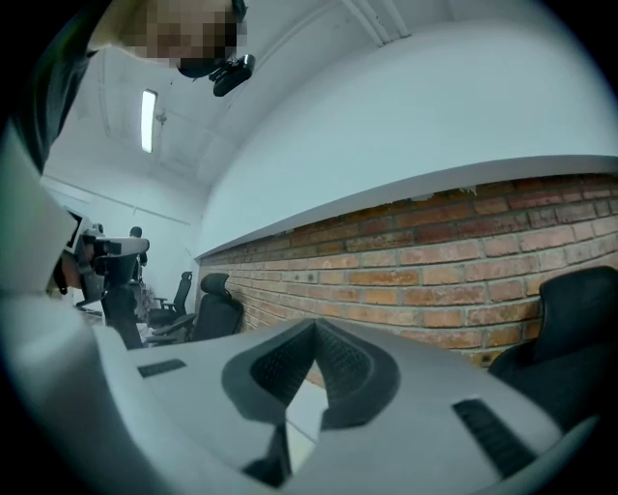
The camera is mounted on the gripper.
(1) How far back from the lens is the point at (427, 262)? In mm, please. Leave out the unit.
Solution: 348
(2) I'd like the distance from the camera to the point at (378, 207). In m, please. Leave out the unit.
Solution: 0.484
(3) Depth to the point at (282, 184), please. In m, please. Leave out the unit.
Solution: 0.682
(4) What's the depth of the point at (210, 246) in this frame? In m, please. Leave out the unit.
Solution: 1.523
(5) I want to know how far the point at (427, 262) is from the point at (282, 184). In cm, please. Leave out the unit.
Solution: 67.5
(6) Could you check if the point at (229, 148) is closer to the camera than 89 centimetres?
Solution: no
